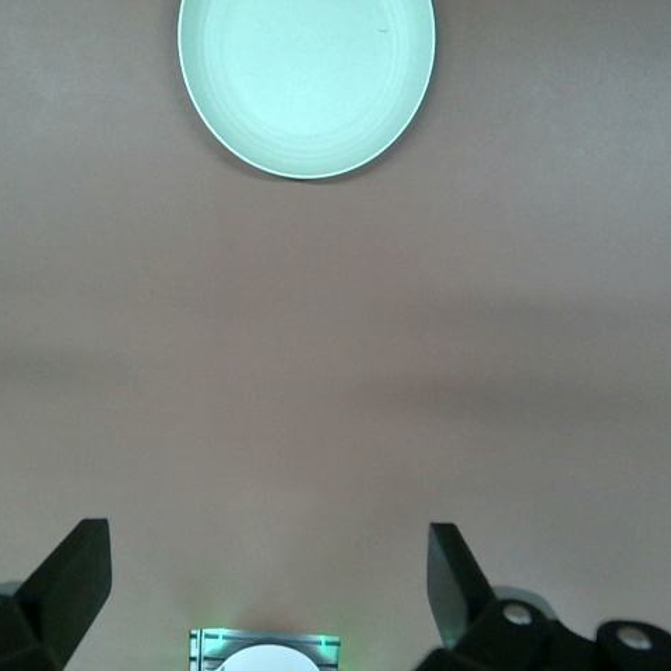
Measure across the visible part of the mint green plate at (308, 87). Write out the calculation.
True span ≈ 21.5 cm
Edge pixels: (189, 89), (425, 89)
Apparent span = 425 − 189 = 236 px
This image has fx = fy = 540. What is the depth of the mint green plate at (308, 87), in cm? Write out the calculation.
Distance = focal length × true span / apparent span = 540 × 21.5 / 236 = 49.2 cm
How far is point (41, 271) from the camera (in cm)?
55.1
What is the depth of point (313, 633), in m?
0.693
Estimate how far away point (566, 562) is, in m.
0.661
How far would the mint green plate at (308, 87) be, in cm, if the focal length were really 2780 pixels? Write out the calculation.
Distance = focal length × true span / apparent span = 2780 × 21.5 / 236 = 253.3 cm
